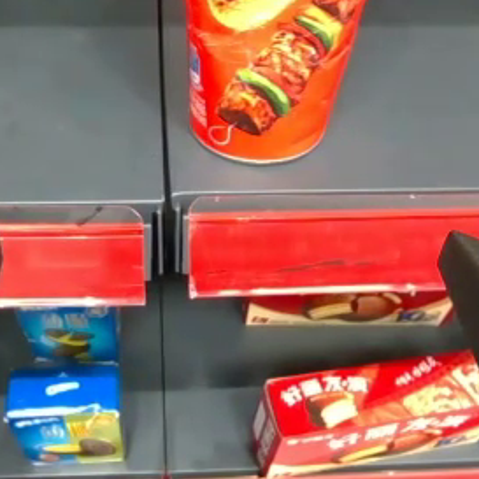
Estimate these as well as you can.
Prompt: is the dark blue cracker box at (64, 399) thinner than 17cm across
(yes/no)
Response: Yes

